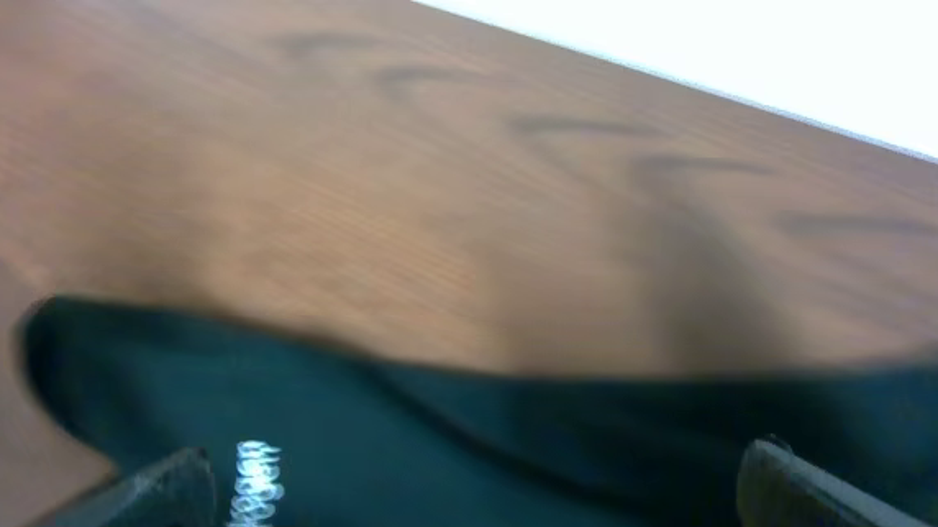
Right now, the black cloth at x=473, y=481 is 0.193 m from the gripper tips.
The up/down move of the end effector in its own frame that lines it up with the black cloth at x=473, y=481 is 0.133 m down.
